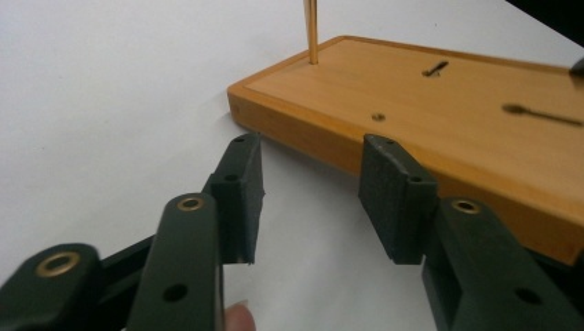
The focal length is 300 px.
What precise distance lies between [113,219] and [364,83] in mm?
158

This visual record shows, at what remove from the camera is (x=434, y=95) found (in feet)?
0.589

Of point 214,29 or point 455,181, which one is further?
point 214,29

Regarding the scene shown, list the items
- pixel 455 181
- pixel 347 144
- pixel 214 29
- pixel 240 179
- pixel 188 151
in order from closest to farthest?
pixel 240 179 → pixel 455 181 → pixel 347 144 → pixel 188 151 → pixel 214 29

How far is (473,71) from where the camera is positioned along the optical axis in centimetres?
20.8

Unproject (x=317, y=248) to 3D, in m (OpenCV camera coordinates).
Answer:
(0.013, 0.041, 0.149)

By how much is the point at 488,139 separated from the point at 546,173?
3.2cm

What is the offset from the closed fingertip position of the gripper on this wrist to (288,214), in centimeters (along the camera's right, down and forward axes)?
(-0.7, 3.0, 4.7)

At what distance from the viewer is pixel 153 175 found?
0.147 meters

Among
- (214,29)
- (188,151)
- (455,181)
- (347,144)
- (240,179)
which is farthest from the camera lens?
(214,29)

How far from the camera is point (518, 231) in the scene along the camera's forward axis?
0.096 m

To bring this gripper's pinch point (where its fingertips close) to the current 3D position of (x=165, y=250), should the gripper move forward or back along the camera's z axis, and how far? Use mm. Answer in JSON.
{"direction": "back", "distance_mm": 48}

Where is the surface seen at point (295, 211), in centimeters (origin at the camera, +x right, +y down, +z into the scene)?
(0.2, 2.4, 15.7)

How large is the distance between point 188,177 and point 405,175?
0.110m

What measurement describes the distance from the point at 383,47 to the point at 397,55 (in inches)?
0.75

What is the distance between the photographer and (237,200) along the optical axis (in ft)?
0.264

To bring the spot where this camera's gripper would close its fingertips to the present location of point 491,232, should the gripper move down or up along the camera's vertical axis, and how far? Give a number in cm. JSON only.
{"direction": "down", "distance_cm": 1.9}

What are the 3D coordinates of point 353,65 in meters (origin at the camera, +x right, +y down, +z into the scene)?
(0.043, -0.071, 0.211)

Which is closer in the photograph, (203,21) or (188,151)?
(188,151)

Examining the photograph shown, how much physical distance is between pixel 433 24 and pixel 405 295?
298mm

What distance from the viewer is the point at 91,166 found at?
5.56 inches

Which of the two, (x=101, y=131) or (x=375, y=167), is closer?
(x=375, y=167)

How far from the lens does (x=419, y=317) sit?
0.469 ft

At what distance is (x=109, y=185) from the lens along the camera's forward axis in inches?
5.46

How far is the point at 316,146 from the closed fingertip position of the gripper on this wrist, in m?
0.044

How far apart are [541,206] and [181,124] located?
163 millimetres

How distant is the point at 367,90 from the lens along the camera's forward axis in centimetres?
18.4
